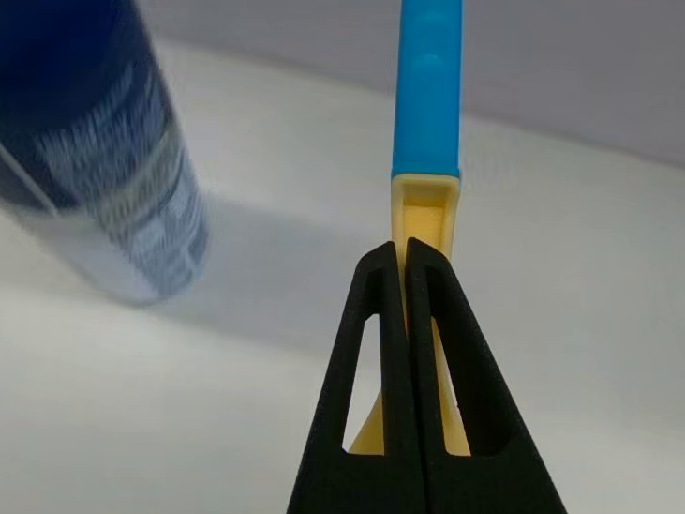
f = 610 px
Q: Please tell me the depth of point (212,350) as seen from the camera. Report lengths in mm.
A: 263 millimeters
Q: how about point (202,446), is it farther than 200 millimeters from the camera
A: yep
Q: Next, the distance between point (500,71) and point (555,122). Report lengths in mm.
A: 47 millimeters
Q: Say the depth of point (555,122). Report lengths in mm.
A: 304 millimeters
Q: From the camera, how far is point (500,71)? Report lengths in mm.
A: 276 millimeters
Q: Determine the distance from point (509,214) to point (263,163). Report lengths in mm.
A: 123 millimeters
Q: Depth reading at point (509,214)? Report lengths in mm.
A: 302 millimeters
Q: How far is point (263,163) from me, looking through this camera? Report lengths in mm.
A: 294 millimeters
